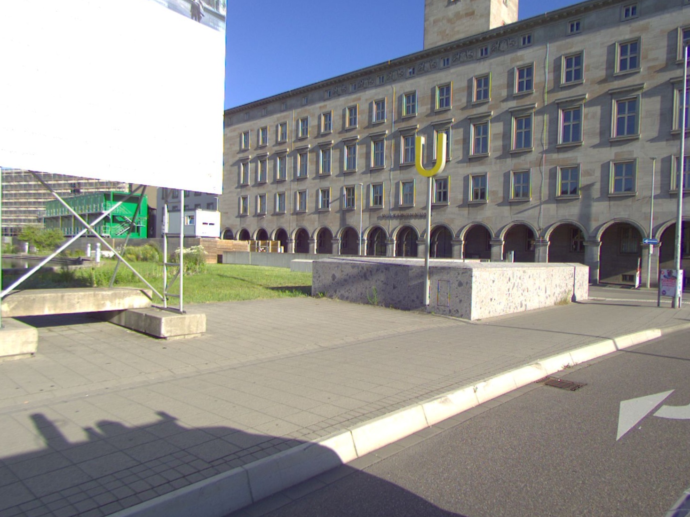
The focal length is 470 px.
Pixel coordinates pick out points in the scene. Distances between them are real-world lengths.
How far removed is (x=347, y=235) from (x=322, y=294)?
40698mm

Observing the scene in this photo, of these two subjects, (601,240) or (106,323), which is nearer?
(106,323)

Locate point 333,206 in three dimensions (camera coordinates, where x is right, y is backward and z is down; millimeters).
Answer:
(-1268, -51045, -5490)

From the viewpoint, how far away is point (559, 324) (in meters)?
10.3

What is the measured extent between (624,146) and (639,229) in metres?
7.54

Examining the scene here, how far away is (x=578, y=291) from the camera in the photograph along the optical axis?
1852 cm

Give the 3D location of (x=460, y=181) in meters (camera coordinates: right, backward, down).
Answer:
(10.13, -41.72, -6.54)

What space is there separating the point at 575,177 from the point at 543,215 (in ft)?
11.4

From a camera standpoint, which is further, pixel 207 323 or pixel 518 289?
pixel 518 289

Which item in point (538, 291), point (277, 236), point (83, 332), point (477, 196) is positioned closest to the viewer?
point (83, 332)

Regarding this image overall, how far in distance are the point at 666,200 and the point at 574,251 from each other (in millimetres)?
7940

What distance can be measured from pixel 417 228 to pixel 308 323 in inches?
1422

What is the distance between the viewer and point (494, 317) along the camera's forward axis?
1168 centimetres

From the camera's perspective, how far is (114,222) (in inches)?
2416

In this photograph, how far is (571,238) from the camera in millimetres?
39288

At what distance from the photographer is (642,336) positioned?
9.64 meters

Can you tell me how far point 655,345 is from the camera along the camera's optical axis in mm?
8986

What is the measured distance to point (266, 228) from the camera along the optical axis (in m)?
58.0

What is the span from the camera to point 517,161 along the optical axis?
3861 centimetres

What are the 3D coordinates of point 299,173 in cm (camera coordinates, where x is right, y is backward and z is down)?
(-536, -5451, -956)

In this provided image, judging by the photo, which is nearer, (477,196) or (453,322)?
(453,322)

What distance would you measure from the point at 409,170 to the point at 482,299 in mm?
34770

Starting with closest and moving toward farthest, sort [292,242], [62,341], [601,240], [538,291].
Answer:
[62,341] < [538,291] < [601,240] < [292,242]
